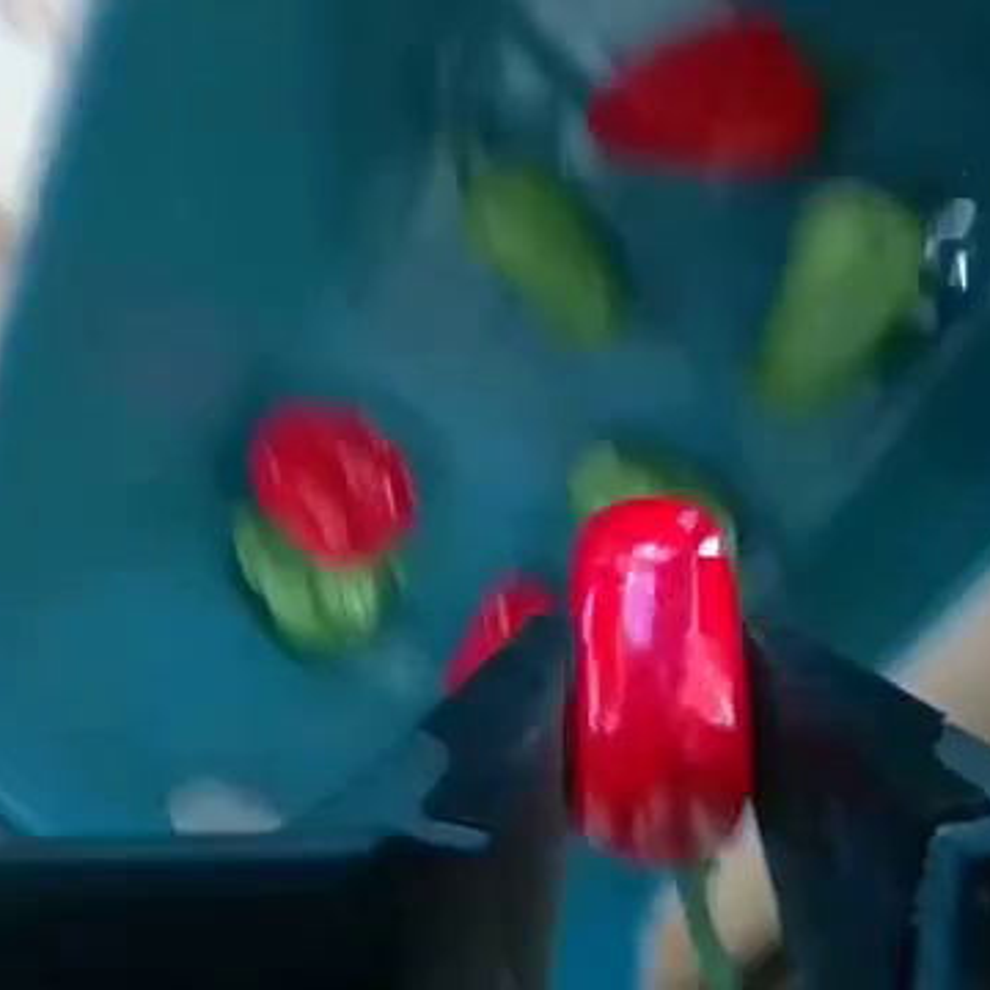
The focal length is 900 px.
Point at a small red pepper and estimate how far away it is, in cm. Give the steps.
Pixel: (655, 661)
Opposite edges: (661, 496), (661, 862)
Size in the image = 862 − 496 = 366 px
Physical size ≈ 3.9 cm
Depth = focal length × physical size ÷ size in the image = 900 × 3.9 ÷ 366 = 9.6 cm
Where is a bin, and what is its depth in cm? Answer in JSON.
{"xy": [182, 328], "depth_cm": 16.4}
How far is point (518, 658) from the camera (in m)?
0.090
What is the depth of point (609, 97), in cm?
16.2
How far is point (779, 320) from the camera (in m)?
0.169
